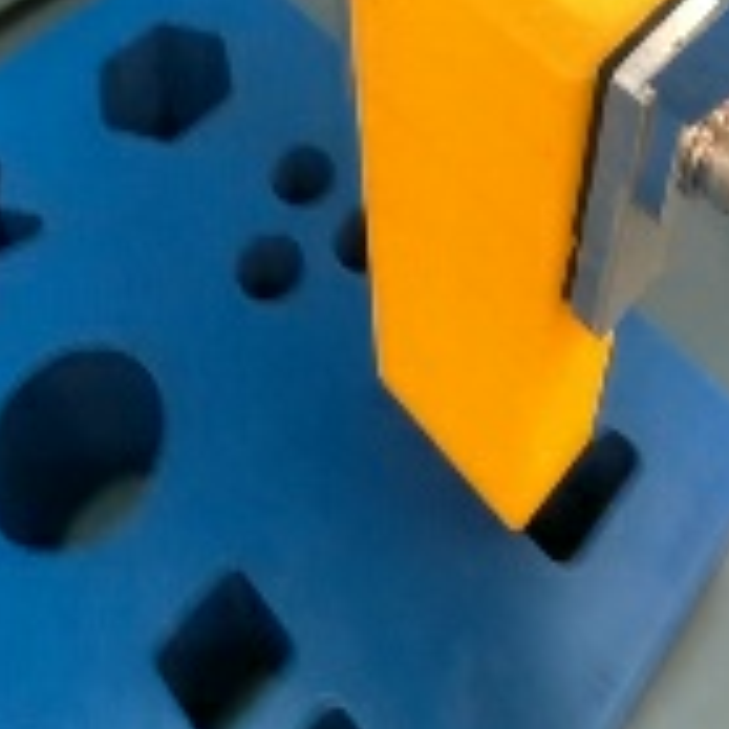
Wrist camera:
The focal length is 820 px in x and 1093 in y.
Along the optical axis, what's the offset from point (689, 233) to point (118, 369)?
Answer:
Roughly -6.6 centimetres
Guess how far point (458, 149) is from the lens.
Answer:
Roughly 13.0 centimetres
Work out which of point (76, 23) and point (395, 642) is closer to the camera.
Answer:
Point (395, 642)
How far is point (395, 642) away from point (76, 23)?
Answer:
Roughly 18.7 centimetres
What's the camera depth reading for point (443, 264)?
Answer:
Roughly 14.7 centimetres
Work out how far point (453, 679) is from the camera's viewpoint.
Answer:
Roughly 17.2 centimetres
